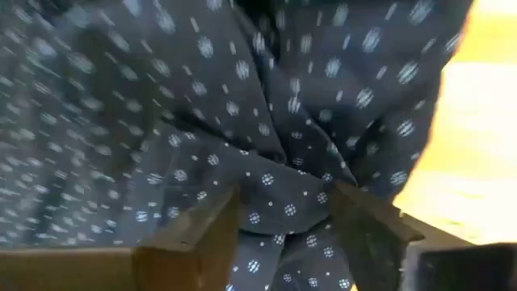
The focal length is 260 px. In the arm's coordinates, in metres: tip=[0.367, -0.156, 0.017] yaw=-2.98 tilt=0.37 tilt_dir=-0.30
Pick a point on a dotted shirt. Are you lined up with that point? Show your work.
Dotted shirt: at (287, 198)
Where the gripper would land: (287, 191)
Gap right in the picture ≈ 0.001 m
Gap up in the picture ≈ -0.003 m
Picture right, in the arm's axes = (cos(yaw), sin(yaw)) = (cos(-2.98), sin(-2.98)) = (-0.987, -0.161)
Picture up, in the arm's axes = (-sin(yaw), cos(yaw)) = (0.161, -0.987)
Move = gap right × picture right + gap up × picture up = 0.001 × (-0.987, -0.161) + (-0.003) × (0.161, -0.987) = (-0.001, 0.003) m
New position = tip + move = (0.367, -0.156) + (-0.001, 0.003) = (0.366, -0.153) m
Distance to move = √((-0.001)² + 0.003²) = 0.003 m
Lined up (within 0.02 m)? 0.003 < 0.02, so yes
